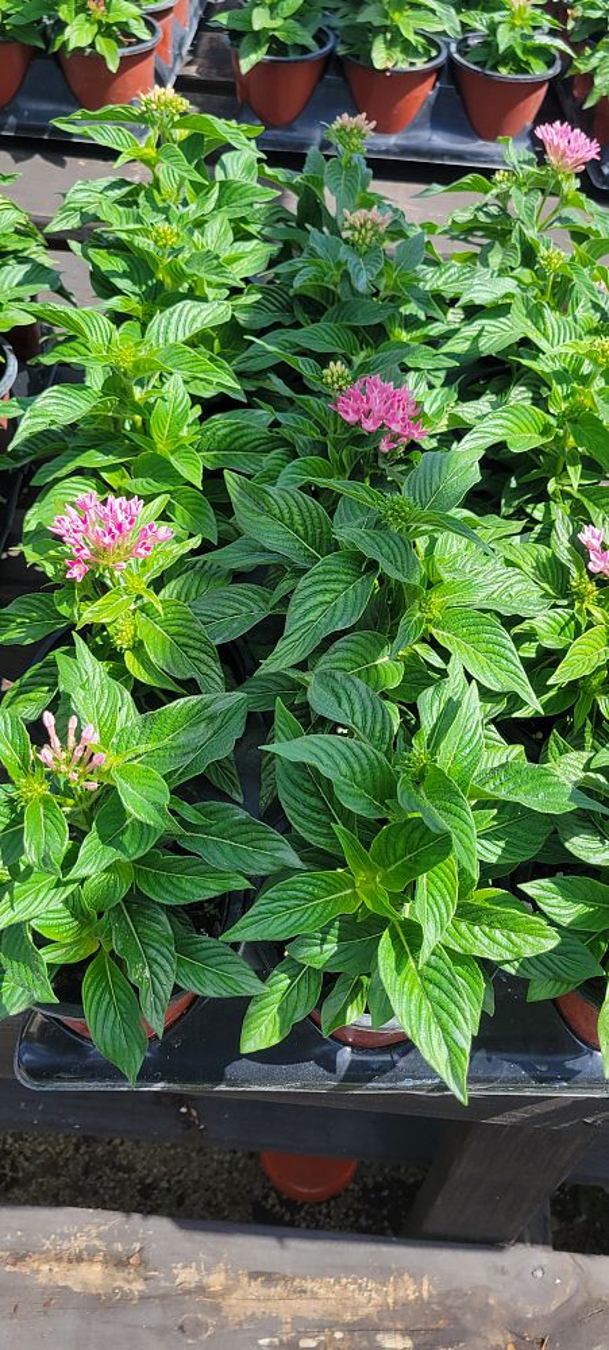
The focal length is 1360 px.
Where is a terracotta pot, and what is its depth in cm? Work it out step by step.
Location: (83, 1028)
Edges: (39, 1011), (193, 1002)
Size in the image = √((193 − 39)² + (1011 − 1002)²) = 154 px
True size ≈ 9.9 cm
Depth = focal length × true size ÷ size in the image = 1360 × 9.9 ÷ 154 = 87.4 cm
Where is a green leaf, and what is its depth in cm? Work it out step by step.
Location: (434, 1002)
Edges: (396, 924), (466, 1102)
Size in the image = √((466 − 396)² + (1102 − 924)²) = 191 px
True size ≈ 11.0 cm
Depth = focal length × true size ÷ size in the image = 1360 × 11.0 ÷ 191 = 78.3 cm
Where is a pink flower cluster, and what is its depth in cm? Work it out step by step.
Location: (106, 533)
Edges: (53, 533), (172, 529)
Size in the image = √((172 − 53)² + (533 − 529)²) = 119 px
True size ≈ 7.9 cm
Depth = focal length × true size ÷ size in the image = 1360 × 7.9 ÷ 119 = 90.3 cm
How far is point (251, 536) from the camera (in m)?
0.95
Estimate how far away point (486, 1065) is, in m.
0.90
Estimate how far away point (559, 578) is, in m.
0.98
